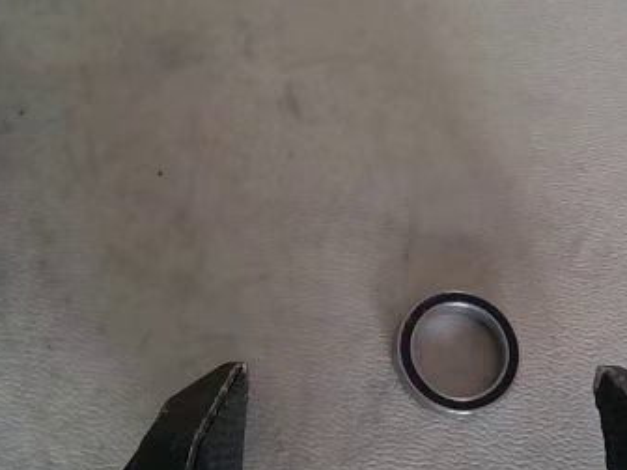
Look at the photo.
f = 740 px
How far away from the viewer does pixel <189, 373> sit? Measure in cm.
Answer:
11.4 centimeters.
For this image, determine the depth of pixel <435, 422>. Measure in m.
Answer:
I'd estimate 0.114 meters.
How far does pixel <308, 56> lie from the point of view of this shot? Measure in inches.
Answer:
5.5 inches.
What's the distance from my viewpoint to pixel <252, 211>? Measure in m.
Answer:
Maybe 0.125 meters.
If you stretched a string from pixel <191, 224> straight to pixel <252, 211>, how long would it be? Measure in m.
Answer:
Around 0.010 meters, point to point.
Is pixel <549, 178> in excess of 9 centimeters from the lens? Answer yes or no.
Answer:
Yes
